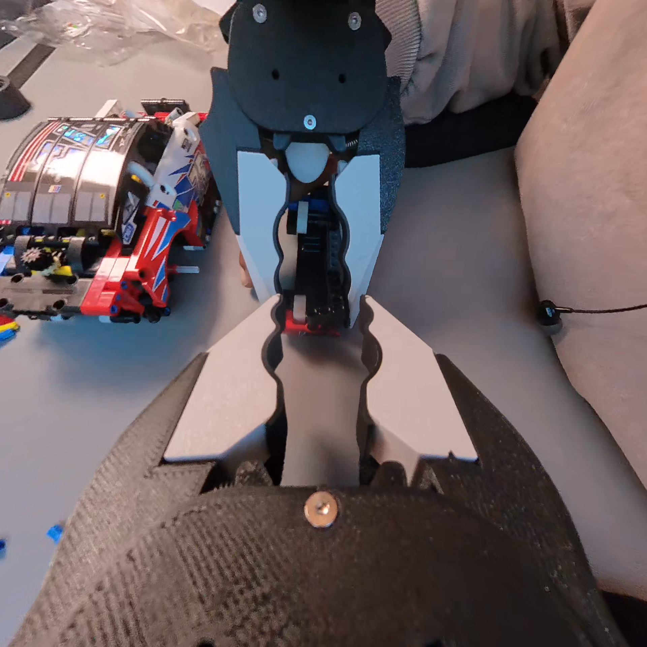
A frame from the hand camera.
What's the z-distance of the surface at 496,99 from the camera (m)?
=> Somewhere near 0.266 meters.
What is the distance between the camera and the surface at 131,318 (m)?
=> Around 0.177 meters.
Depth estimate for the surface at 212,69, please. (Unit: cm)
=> Depth: 12.3 centimeters.
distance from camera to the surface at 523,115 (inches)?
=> 10.5 inches from the camera.
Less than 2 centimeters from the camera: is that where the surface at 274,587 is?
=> No
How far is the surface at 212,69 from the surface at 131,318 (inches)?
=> It's about 5.7 inches.
